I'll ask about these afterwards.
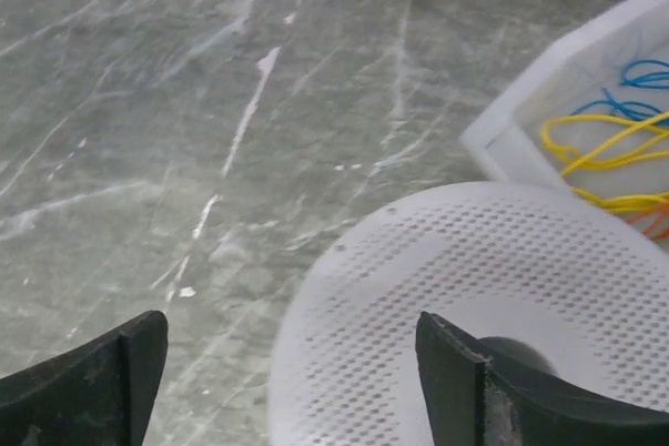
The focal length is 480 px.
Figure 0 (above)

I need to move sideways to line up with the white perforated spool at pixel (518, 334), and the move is 9.7 cm to the right.
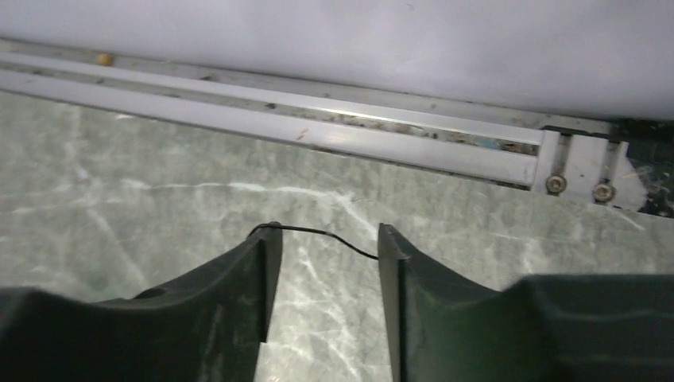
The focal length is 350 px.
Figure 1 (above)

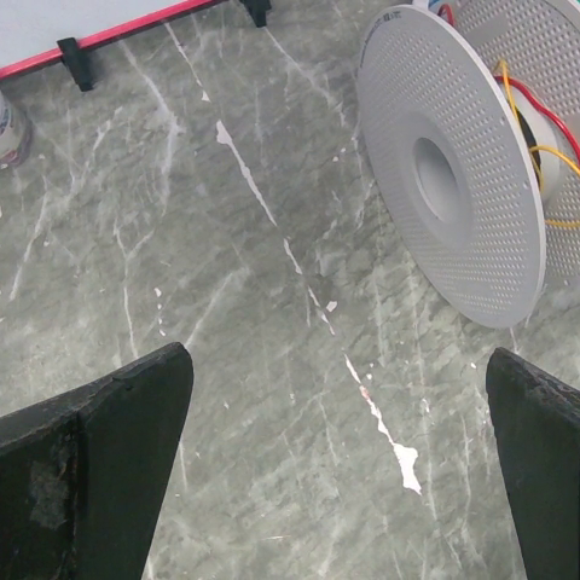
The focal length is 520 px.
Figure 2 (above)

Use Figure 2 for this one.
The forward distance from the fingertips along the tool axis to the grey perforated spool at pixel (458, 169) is 15.4 cm.
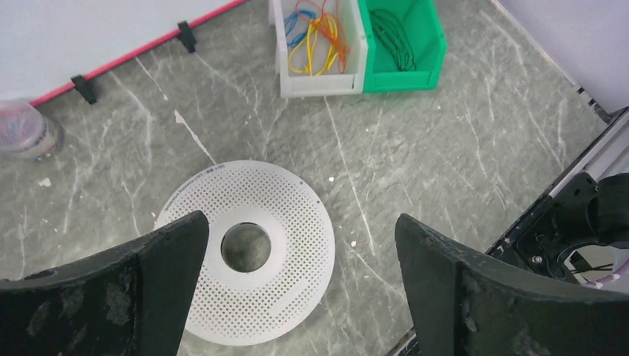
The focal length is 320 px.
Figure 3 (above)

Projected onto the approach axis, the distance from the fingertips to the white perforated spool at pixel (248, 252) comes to 8.6 cm.
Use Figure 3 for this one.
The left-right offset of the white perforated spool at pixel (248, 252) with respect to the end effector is 6.9 cm to the left.
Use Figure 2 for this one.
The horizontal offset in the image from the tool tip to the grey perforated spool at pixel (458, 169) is 5.9 cm to the right.
